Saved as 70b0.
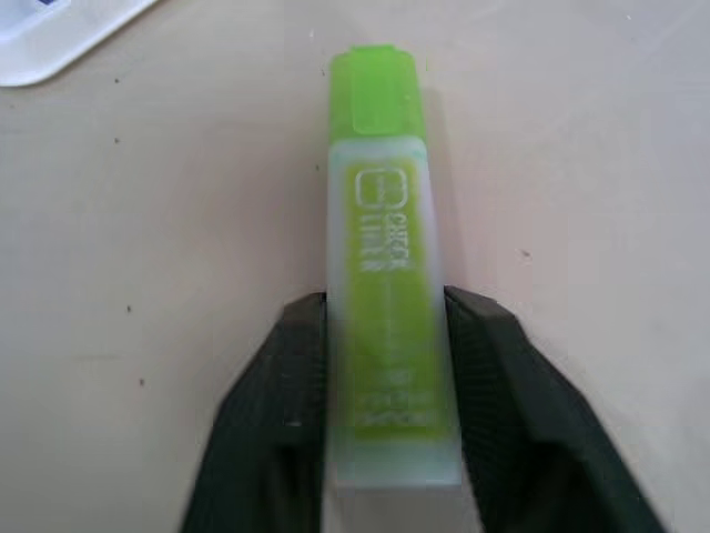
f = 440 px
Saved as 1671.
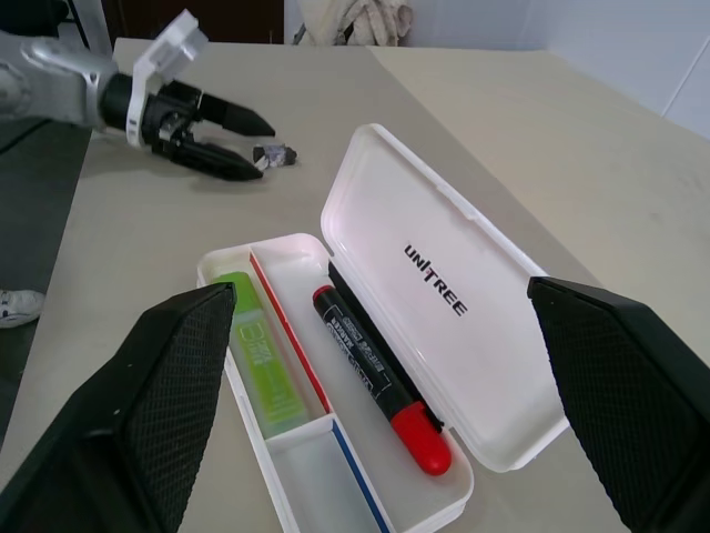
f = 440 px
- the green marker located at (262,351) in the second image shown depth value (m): 0.235
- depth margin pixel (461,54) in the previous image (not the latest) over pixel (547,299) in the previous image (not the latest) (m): 0.033
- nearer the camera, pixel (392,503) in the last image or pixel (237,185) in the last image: pixel (392,503) in the last image
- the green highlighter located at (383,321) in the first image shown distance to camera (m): 0.084
